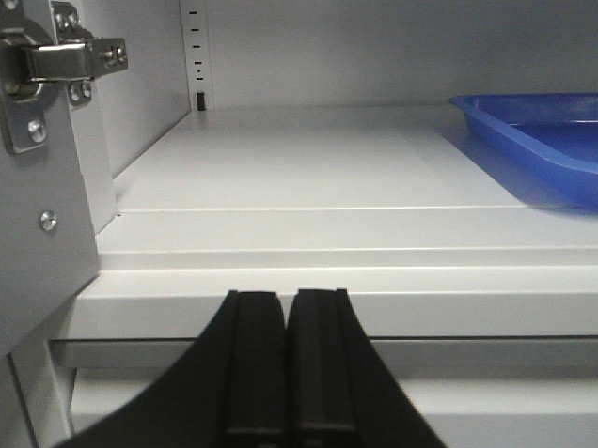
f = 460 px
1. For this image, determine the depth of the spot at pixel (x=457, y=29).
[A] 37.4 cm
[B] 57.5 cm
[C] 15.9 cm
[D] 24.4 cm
[B]
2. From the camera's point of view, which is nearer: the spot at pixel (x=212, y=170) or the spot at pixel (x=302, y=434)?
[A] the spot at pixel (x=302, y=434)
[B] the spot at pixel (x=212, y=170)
[A]
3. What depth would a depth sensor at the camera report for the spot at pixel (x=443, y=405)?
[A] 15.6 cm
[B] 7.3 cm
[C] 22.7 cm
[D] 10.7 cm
[C]
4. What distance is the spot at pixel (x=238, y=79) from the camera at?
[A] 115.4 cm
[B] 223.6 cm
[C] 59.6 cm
[C]
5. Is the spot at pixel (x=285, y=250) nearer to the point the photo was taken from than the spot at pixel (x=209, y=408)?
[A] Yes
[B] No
[B]
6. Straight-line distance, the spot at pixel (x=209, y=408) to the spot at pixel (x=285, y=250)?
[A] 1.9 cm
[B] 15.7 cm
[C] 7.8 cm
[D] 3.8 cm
[B]
